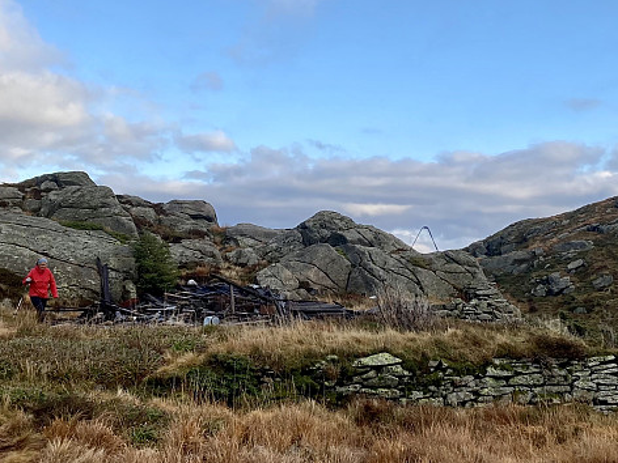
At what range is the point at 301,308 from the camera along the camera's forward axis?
2023cm

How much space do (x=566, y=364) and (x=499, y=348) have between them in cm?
166

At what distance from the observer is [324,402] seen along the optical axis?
11.8 metres

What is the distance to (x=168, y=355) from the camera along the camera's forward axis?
12.5 metres

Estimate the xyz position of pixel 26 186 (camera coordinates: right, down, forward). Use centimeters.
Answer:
(-1781, -289, 3823)

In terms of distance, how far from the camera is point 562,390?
12929 mm

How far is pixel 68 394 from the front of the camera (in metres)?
9.68

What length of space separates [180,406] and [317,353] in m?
3.39

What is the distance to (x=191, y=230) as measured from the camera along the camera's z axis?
121 ft

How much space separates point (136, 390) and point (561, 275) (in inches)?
2903

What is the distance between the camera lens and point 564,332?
14.6 meters

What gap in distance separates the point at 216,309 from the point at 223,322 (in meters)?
3.36

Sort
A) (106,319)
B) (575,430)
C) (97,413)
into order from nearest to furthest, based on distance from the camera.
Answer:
1. (97,413)
2. (575,430)
3. (106,319)

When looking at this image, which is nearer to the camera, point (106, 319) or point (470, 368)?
point (470, 368)

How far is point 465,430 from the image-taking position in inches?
390

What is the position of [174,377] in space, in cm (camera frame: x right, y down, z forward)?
(-259, 285, 1165)

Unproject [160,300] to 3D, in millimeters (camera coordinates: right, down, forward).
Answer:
(-5611, 2621, 22723)

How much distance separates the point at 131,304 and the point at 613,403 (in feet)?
55.3

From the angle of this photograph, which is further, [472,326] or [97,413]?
[472,326]

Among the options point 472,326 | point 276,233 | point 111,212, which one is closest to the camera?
point 472,326

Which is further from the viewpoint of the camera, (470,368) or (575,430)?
(470,368)

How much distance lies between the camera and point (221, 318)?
1961 centimetres

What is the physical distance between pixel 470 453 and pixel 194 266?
832 inches
